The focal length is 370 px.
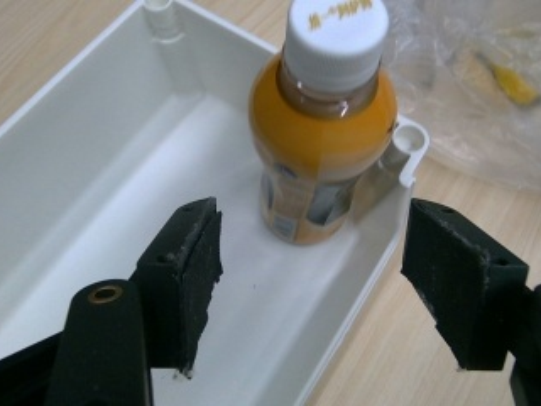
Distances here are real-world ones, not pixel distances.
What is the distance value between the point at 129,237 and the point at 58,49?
18.5 centimetres

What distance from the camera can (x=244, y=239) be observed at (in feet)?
0.834

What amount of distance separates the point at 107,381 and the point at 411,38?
0.253m

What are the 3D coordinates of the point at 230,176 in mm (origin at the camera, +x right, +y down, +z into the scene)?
(-29, -19, 269)

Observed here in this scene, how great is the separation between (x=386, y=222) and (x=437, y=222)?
138 mm

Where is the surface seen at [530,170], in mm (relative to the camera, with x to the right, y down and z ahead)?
(185, -23, 254)

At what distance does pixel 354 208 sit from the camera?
24.1 centimetres

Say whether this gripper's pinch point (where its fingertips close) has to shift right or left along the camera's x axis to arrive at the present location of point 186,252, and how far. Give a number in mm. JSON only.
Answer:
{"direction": "left", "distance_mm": 30}

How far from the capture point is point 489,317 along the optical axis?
0.070m

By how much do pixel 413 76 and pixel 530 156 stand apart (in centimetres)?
10.3

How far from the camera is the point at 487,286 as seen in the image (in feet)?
0.224

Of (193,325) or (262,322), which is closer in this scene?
(193,325)

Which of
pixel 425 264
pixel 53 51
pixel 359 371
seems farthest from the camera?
pixel 53 51

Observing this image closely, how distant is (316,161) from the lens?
134mm

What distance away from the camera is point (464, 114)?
0.278 meters

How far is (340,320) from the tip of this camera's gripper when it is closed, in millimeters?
120

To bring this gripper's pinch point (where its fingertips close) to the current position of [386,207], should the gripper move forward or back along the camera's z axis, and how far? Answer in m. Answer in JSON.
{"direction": "forward", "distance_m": 0.096}

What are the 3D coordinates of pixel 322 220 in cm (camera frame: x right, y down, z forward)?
(2.9, 1.0, 20.6)

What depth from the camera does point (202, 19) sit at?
0.223 m

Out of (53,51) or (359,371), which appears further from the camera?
(53,51)

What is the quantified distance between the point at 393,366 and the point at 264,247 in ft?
0.361

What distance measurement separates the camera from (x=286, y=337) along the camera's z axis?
23.2 centimetres

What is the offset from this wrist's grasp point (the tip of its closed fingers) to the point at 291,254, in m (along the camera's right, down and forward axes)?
(0.002, 0.028, 0.136)

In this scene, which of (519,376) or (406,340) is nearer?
(519,376)

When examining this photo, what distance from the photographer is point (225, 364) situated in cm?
22.8

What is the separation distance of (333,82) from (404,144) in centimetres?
9.6

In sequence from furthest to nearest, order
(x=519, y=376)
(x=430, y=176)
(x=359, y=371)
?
(x=430, y=176), (x=359, y=371), (x=519, y=376)
